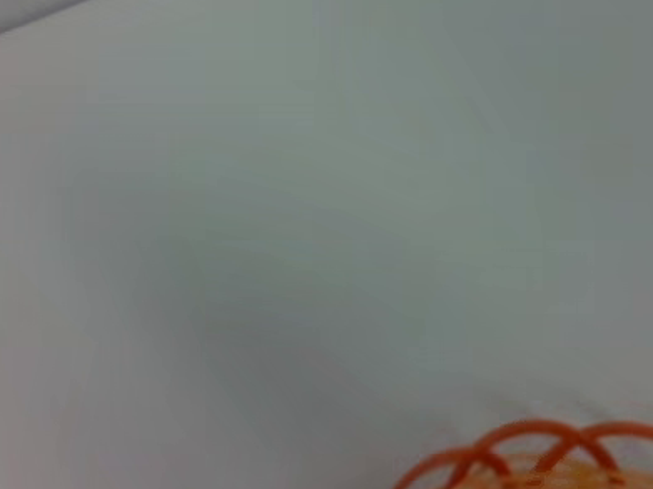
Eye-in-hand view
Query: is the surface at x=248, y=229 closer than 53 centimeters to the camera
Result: Yep
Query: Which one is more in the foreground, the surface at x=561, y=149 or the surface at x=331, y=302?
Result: The surface at x=331, y=302
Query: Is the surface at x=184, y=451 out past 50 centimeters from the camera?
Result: Nope
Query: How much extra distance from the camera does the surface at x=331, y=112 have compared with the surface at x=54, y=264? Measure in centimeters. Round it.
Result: 7 centimeters
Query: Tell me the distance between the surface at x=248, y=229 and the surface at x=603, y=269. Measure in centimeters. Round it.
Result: 12 centimeters
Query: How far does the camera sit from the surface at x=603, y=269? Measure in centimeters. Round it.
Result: 35 centimeters
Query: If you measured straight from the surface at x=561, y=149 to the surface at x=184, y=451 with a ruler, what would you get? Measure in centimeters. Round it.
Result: 19 centimeters
